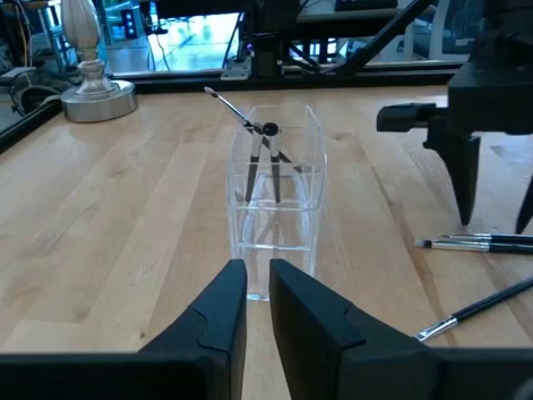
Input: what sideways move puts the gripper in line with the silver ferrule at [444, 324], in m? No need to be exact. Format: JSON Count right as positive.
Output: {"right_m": 0.13}
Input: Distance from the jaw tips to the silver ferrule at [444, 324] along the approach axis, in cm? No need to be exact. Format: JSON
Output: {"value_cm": 9}
